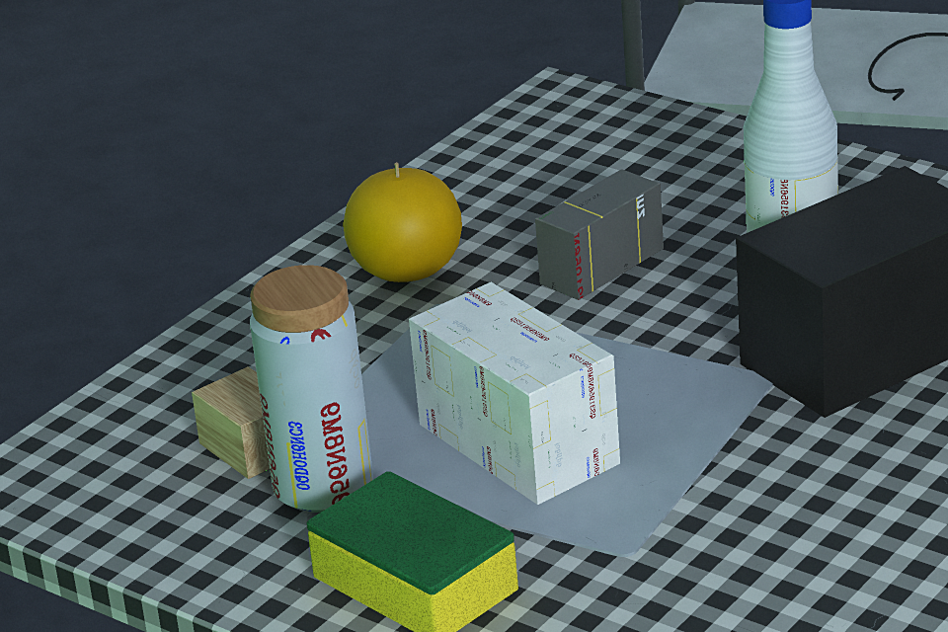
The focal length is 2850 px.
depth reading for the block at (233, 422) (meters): 1.76
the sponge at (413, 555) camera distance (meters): 1.63
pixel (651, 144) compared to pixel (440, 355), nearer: pixel (440, 355)
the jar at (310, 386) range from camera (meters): 1.69
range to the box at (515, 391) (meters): 1.70
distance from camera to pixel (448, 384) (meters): 1.76
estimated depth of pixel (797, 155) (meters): 1.81
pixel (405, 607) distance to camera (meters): 1.63
